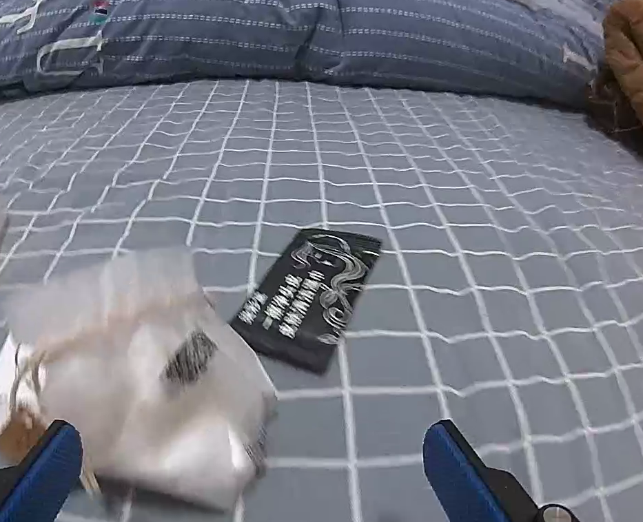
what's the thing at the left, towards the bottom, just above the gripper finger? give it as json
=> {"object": "translucent white plastic bag"}
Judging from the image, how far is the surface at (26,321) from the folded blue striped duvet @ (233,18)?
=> approximately 63.0 centimetres
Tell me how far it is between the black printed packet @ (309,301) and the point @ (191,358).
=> approximately 10.4 centimetres
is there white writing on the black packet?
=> yes, it has white characters printed on it.
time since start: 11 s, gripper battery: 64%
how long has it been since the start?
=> 11 seconds
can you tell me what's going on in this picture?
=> a gripper with blue pads is over a grey bed with a white grid pattern, where a black packet and a translucent white bag are lying in front of some blue striped bedding.
